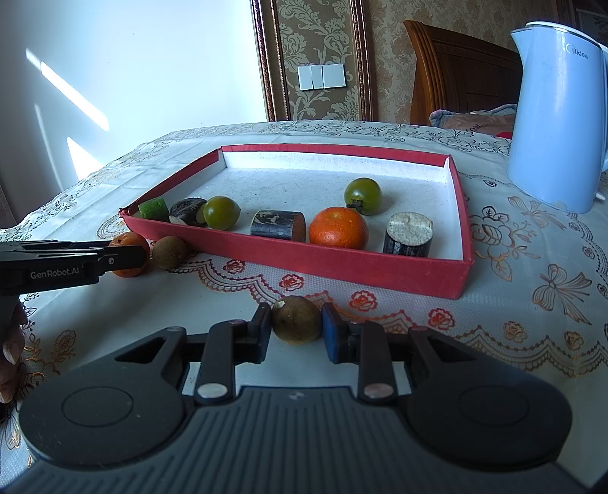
Input: Does the camera see the brown longan at x=297, y=319 at a greater distance than the surface at x=227, y=334?
A. Yes B. No
Output: A.
Input: Range to the surface at x=225, y=358?
A. 3.4 cm B. 7.0 cm
Output: B.
Input: How far does the surface at x=295, y=303 lie from the point of view of this shot?
A. 25.5 cm B. 13.2 cm
Output: B.
Input: The surface at x=482, y=238 is how far from the camera?
A. 41.5 cm B. 10.7 cm C. 21.0 cm D. 81.7 cm
Output: C.
